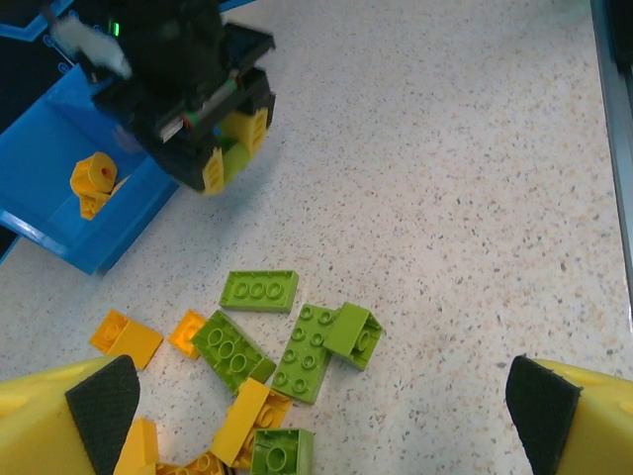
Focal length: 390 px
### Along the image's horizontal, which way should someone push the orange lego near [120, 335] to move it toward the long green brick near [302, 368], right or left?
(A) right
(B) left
(A)

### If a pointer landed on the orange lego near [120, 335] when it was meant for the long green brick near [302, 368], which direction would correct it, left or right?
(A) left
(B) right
(B)

